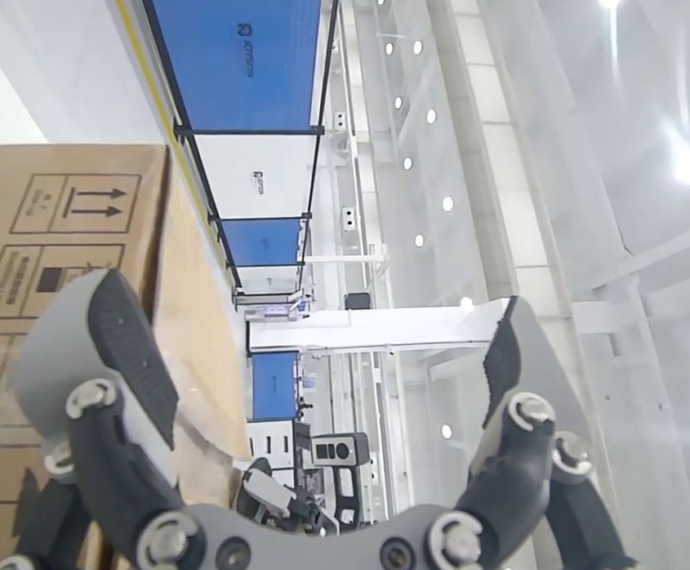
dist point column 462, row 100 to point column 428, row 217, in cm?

~284.1 cm

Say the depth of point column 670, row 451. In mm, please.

Its depth is about 4706 mm.

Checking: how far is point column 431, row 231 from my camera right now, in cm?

Depth: 933.7 cm.

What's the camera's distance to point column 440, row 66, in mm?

9694 mm.

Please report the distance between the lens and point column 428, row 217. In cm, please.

Around 940.3 cm.

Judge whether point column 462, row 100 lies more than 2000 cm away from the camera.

no

